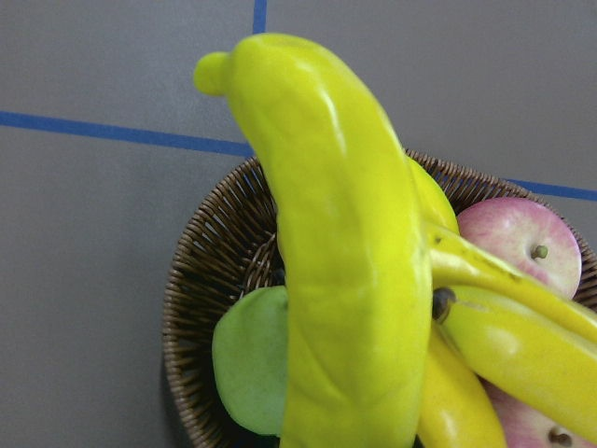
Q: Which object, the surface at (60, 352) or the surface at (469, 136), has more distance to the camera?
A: the surface at (469, 136)
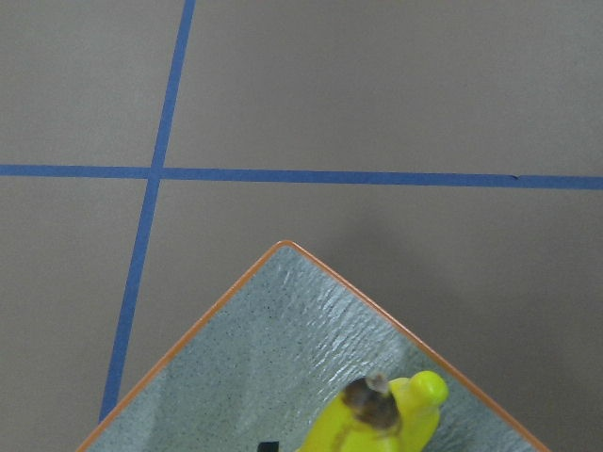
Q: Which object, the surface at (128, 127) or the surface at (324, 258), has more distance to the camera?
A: the surface at (128, 127)
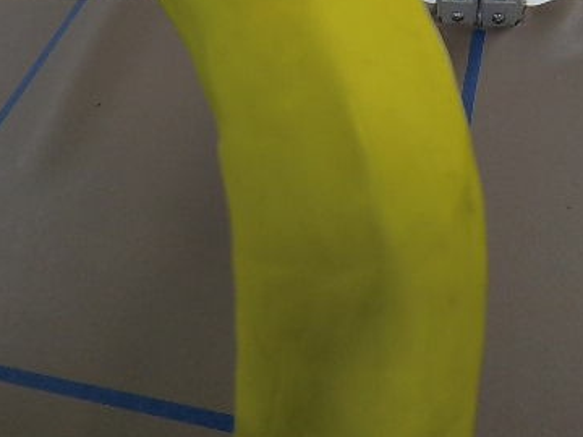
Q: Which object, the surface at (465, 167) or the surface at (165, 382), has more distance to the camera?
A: the surface at (165, 382)
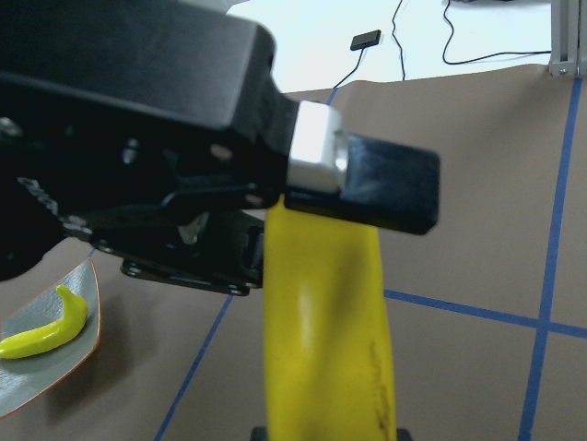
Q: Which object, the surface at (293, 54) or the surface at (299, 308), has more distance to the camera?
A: the surface at (293, 54)
